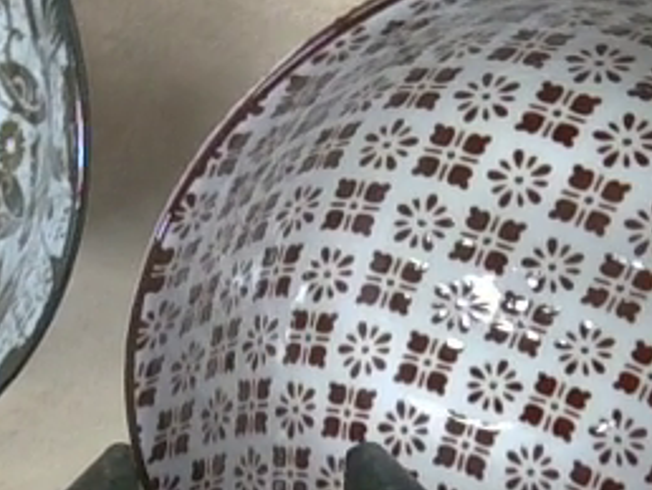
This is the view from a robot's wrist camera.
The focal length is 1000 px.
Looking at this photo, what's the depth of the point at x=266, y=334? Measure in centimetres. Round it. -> Roughly 16 centimetres from the viewpoint.
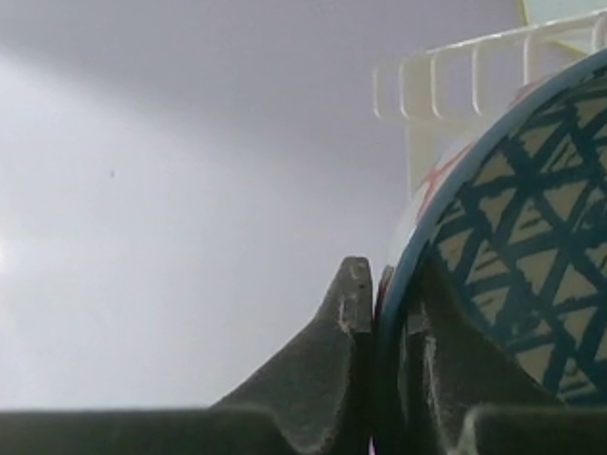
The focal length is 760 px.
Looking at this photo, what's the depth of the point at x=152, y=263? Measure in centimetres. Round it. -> Roughly 91 centimetres from the viewpoint.
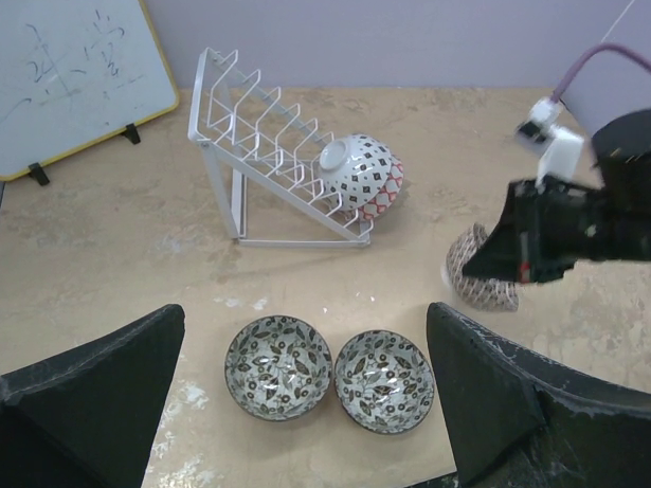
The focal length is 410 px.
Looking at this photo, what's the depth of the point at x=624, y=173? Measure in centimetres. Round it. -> Roughly 29 centimetres from the viewpoint.
